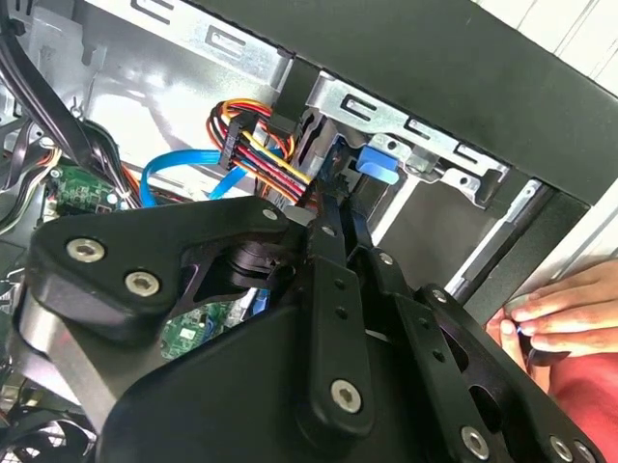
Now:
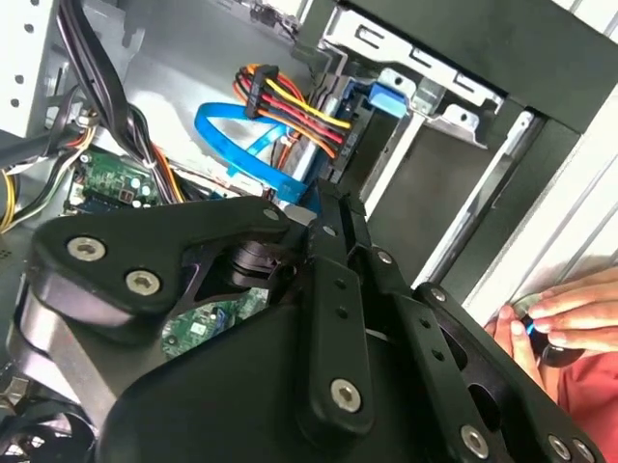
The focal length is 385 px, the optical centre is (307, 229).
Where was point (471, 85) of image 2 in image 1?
[474, 155]
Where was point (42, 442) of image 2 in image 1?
[37, 452]
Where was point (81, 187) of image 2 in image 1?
[55, 202]
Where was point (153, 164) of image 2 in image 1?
[126, 193]
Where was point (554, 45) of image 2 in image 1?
[571, 117]
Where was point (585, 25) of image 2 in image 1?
[608, 95]
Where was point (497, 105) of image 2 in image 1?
[502, 174]
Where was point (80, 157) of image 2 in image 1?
[50, 173]
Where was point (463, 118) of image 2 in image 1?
[463, 181]
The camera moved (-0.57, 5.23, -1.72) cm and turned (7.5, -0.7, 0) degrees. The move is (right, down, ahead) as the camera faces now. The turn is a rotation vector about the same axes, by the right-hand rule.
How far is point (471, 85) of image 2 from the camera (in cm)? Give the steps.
Same point in image 1: (474, 155)
Lens distortion: small
With the camera's turn undone = (474, 155) rotated by (-7.5, 0.7, 0) degrees = (477, 206)
Shift in y = 206 − 85 = 121 px
Pixels from centre = 206 − 229 = -23 px
Depth = (focal length × move down − pixels from centre × move ahead) / shift = (385 × 5.23 − (-23) × (-1.72)) / 121 = (2013.55 − 39.56) / 121 = 1973.99 / 121 = 16.3 cm
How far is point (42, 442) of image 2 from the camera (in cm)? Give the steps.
Same point in image 1: (37, 452)
Lens distortion: small
With the camera's turn undone = (37, 452) rotated by (-7.5, 0.7, 0) degrees = (20, 523)
Shift in y = 523 − 442 = 81 px
Pixels from centre = 523 − 229 = 294 px
Depth = (focal length × move down − pixels from centre × move ahead) / shift = (385 × 5.23 − 294 × (-1.72)) / 81 = (2013.55 − (-505.68)) / 81 = 2519.23 / 81 = 31.1 cm
